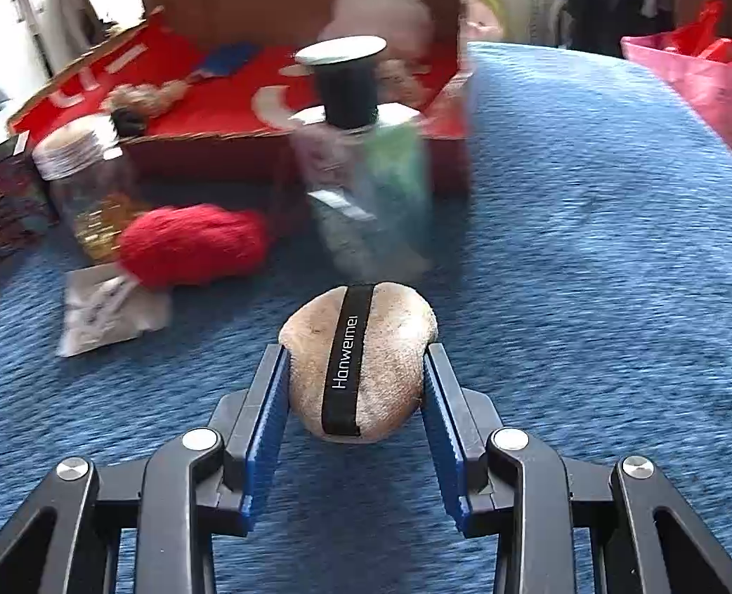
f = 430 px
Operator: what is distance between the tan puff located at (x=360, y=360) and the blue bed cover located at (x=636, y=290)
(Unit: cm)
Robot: about 13.5 centimeters
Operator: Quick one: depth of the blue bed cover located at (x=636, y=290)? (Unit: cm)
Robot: about 17.1 centimeters
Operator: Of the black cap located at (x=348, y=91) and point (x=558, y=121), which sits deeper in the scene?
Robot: point (x=558, y=121)
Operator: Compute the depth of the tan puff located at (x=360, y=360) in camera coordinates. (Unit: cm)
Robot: about 12.2 centimeters
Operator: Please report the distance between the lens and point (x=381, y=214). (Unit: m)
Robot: about 0.157 meters
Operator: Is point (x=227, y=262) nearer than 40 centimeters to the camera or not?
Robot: yep
